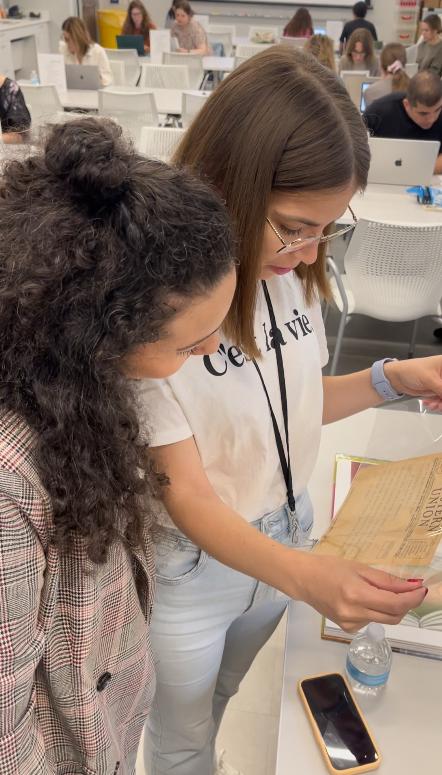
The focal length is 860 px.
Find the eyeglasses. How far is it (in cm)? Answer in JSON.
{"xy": [311, 240], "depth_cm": 127.3}
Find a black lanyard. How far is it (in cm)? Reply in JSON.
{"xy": [283, 403], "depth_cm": 136.1}
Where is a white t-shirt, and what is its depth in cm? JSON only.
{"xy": [245, 409], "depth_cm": 130.4}
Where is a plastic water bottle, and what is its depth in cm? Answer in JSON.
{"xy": [369, 661], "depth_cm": 134.7}
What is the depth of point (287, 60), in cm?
120.3
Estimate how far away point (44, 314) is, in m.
0.93
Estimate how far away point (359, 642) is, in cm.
137.5
